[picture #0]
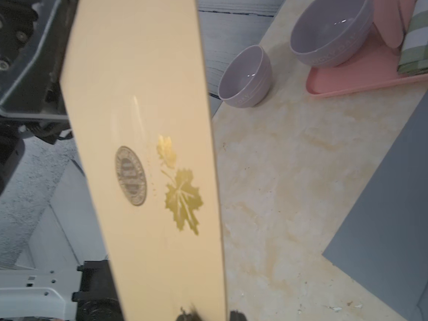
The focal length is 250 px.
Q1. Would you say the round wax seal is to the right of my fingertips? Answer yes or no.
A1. no

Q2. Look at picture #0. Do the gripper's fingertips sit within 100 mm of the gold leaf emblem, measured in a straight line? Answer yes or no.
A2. yes

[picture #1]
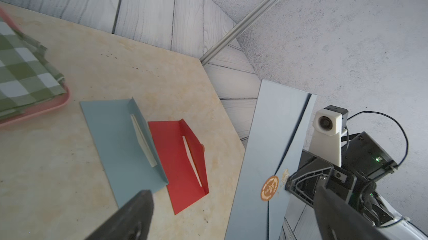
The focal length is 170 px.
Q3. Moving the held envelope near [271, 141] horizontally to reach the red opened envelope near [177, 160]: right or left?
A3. left

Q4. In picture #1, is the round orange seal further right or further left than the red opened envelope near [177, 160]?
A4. right

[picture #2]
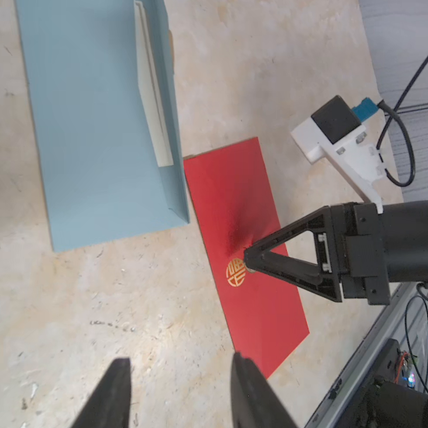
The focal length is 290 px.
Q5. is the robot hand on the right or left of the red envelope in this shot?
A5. left

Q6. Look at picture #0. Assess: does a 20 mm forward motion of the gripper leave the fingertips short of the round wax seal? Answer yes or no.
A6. yes

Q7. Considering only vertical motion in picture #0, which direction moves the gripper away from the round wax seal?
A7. down

